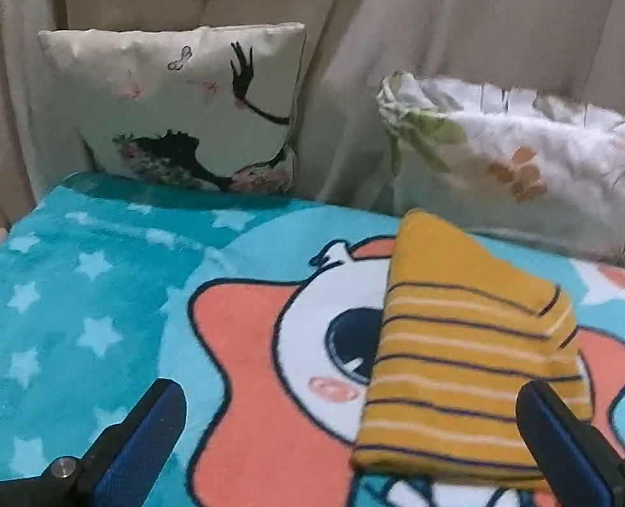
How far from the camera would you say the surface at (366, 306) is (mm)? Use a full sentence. Along the camera's viewing axis, the surface at (366, 306) is 416 mm out.
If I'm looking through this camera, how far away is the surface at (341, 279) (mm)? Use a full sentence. The depth of the surface at (341, 279) is 443 mm.
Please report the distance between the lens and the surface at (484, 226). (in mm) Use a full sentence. The distance from the camera to the surface at (484, 226) comes out to 496 mm.
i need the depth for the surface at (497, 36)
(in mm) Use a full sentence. The z-distance from the camera to the surface at (497, 36) is 368 mm.
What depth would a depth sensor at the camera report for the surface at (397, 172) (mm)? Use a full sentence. Looking through the camera, the surface at (397, 172) is about 504 mm away.
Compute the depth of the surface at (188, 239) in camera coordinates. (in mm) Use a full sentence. Along the camera's viewing axis, the surface at (188, 239) is 469 mm out.
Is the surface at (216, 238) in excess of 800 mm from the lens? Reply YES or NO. NO
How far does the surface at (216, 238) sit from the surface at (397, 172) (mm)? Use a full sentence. The estimated distance from the surface at (216, 238) to the surface at (397, 172) is 252 mm.
